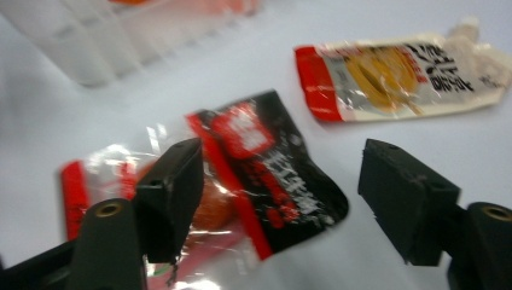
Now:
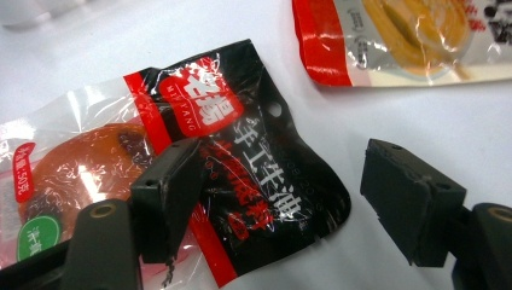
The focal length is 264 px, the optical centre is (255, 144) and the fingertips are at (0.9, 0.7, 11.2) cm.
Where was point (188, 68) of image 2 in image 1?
[231, 109]
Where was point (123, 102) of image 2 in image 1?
[186, 134]
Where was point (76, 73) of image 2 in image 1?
[142, 115]
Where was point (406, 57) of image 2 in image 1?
[378, 101]
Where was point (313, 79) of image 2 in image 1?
[316, 116]
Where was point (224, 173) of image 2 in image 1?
[262, 182]
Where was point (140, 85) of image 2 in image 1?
[197, 122]
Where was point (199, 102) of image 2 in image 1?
[241, 134]
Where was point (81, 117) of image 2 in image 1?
[159, 145]
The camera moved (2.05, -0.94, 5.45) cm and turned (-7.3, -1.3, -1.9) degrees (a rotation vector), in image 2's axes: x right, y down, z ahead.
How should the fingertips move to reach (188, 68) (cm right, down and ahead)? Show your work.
Match in image 1: (231, 109)
Lens distortion: small
Without the rotation = (231, 109) rotated by (7.3, 1.3, 1.9) degrees = (238, 73)
Shift in x = 238 - 188 = 50 px
Pixels from centre = 238 - 255 = -17 px
Depth = (focal length * move right - pixels from centre * move ahead) / shift = (264 * 2.05 - (-17) * 5.45) / 50 = (541.2 - (-92.65)) / 50 = 633.85 / 50 = 12.7 cm
Right of the camera = (x - centre x) * depth / focal length = (188 - 255) * 12.7 / 264 = -3.2 cm
Down from the camera = (y - centre y) * depth / focal length = (68 - 144) * 12.7 / 264 = -3.7 cm
Offset = (right, down, depth) - fingertips = (-3.2, -3.7, 12.7) - (0.9, 0.7, 11.2) = (-4.1, -4.4, 1.5) cm
If I closed now, would that point be between the fingertips? no
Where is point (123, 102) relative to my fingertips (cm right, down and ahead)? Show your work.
Match in image 1: (186, 134)
Lens distortion: small
Without the rotation = (186, 134) rotated by (7.3, 1.3, 1.9) degrees = (192, 98)
Shift in x = 192 - 123 = 69 px
Pixels from centre = 192 - 255 = -63 px
Depth = (focal length * move right - pixels from centre * move ahead) / shift = (264 * 2.05 - (-63) * 5.45) / 69 = (541.2 - (-343.35)) / 69 = 884.55 / 69 = 12.8 cm
Right of the camera = (x - centre x) * depth / focal length = (123 - 255) * 12.8 / 264 = -6.4 cm
Down from the camera = (y - centre y) * depth / focal length = (102 - 144) * 12.8 / 264 = -2.0 cm
Offset = (right, down, depth) - fingertips = (-6.4, -2.0, 12.8) - (0.9, 0.7, 11.2) = (-7.3, -2.7, 1.6) cm
If I closed now, would that point be between the fingertips? no
